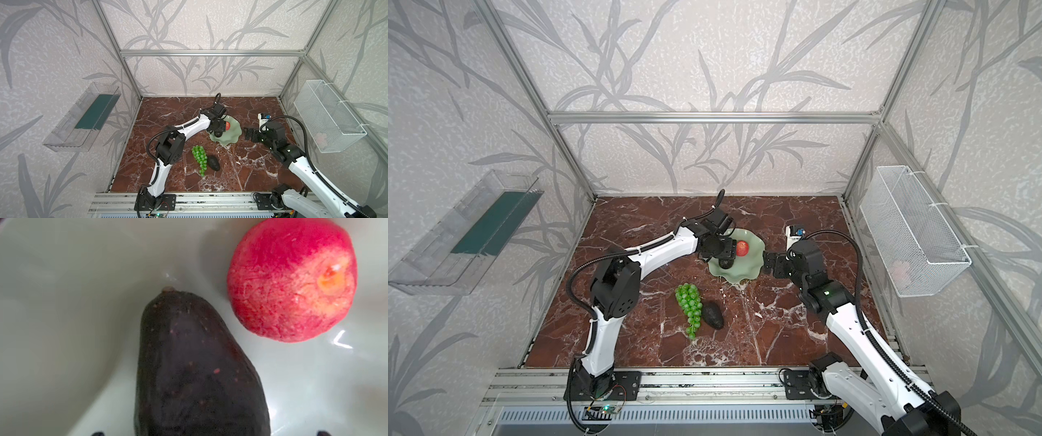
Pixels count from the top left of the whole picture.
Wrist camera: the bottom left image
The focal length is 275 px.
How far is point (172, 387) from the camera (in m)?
0.10
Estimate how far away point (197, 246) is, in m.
0.13
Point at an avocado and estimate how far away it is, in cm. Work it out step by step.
Location: (198, 408)
Endpoints: (135, 403), (268, 411)
Span in the image = √((268 − 135)² + (411 − 403)²) = 133 px
True span ≈ 5.1 cm
Distance from the camera = focal length × true span ÷ span in the image = 275 × 5.1 ÷ 133 = 10.5 cm
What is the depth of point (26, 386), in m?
0.09
